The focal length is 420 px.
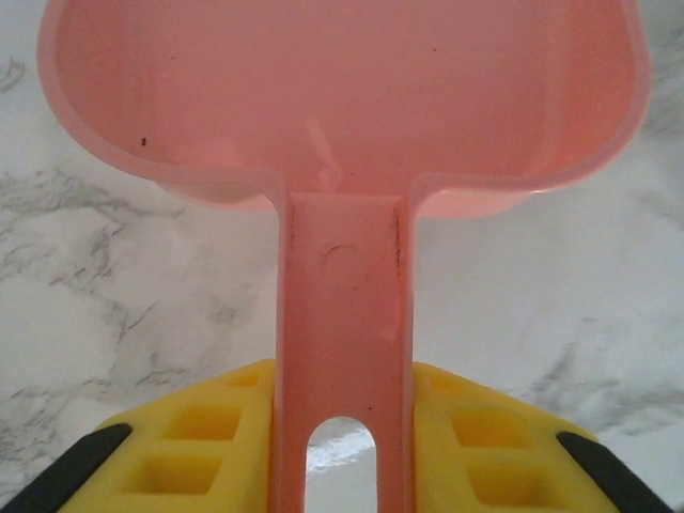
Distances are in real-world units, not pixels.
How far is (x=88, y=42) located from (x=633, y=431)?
27.1 cm

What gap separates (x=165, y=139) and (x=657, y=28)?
0.900ft

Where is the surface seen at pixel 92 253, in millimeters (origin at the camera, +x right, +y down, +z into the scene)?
(-93, 0, 156)

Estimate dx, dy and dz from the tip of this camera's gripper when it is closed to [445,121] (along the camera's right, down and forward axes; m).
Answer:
(0.029, -0.068, 0.026)

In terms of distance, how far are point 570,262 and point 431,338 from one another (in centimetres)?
8.4

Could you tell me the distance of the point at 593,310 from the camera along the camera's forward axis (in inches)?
8.16

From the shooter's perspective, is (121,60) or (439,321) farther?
(439,321)

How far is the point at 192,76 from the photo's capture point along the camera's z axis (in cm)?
11.9

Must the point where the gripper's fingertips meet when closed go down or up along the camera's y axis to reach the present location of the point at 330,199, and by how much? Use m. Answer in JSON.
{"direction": "up", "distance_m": 0.041}

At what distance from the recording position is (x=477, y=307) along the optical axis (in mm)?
192

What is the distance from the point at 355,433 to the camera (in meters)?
0.173

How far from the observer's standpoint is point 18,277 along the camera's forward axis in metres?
0.150

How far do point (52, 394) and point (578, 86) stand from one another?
0.198m

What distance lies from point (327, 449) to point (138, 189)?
0.420 feet

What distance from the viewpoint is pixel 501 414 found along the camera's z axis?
0.235 ft

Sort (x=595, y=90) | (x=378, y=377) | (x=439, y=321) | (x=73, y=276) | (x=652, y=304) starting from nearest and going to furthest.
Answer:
(x=378, y=377) → (x=595, y=90) → (x=73, y=276) → (x=439, y=321) → (x=652, y=304)

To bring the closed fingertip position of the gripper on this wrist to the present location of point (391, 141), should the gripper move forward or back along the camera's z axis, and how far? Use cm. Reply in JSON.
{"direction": "forward", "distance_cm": 2.5}

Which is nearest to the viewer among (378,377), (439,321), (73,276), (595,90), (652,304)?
(378,377)

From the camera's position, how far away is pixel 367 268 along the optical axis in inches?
3.33

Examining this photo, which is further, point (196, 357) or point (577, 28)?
point (196, 357)

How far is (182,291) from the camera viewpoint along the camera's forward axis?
0.163 metres

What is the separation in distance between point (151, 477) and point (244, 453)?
0.015m

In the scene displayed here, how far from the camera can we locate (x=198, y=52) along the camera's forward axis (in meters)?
0.119

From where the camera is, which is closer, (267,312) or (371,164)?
(371,164)

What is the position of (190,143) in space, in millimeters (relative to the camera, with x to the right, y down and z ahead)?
(-42, -31, 117)

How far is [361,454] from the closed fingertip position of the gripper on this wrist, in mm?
95

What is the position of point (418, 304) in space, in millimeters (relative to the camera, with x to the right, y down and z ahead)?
(34, 22, 185)
